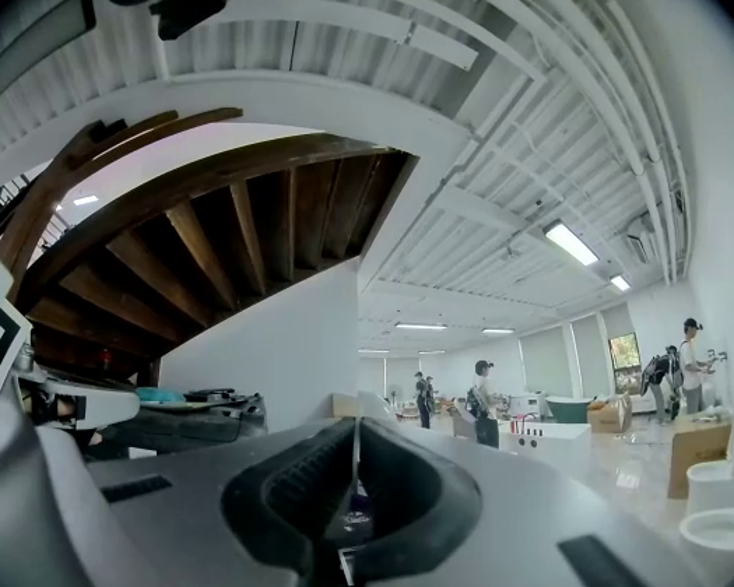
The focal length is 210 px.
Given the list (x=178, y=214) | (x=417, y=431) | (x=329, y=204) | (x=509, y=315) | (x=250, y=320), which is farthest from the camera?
(x=509, y=315)

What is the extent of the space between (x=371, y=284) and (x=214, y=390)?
2.01 metres

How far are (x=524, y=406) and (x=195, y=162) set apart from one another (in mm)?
7083

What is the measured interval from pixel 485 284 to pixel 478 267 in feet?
2.21

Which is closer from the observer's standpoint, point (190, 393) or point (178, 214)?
point (178, 214)

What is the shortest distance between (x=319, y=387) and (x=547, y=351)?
226.32 inches

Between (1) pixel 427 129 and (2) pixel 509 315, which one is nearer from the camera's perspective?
(1) pixel 427 129

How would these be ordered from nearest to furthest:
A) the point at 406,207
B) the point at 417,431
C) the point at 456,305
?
1. the point at 417,431
2. the point at 406,207
3. the point at 456,305

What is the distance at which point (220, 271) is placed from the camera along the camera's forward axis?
1.21m

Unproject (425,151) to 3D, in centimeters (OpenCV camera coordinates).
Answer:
(32.5, -79.2, 106.1)

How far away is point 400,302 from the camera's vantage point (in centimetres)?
370.3

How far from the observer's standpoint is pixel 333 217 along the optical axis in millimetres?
1572

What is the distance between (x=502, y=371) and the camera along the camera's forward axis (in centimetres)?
513.6

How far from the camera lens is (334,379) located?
175.2 centimetres

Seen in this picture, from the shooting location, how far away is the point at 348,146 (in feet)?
3.10

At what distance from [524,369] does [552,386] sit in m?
0.91

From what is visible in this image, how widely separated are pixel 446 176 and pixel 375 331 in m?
3.94

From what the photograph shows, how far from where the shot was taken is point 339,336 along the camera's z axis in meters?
1.92

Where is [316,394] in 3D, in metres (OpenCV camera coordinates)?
(-0.428, 0.857, 1.641)

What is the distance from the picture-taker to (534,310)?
13.250 feet

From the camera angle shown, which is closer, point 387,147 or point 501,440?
point 387,147

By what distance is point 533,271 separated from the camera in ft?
9.00

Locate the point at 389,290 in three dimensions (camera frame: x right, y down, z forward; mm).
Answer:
(315, -50, 2977)
